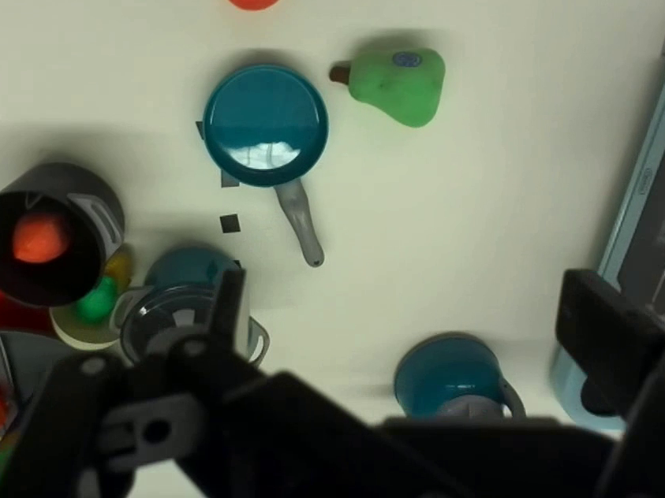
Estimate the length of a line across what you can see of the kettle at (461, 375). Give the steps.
Physical size ≈ 11.5 cm
Opposite edges: (395, 375), (502, 375)
Size in the image = 502 − 395 = 107 px
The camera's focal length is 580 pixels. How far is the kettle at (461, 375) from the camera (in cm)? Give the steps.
Depth = focal length × physical size ÷ size in the image = 580 × 11.5 ÷ 107 = 62.3 cm
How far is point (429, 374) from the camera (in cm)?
63.2
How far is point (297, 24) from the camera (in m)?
0.51
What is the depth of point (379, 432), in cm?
8.6
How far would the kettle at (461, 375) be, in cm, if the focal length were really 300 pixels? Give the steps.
Depth = focal length × physical size ÷ size in the image = 300 × 11.5 ÷ 107 = 32.2 cm
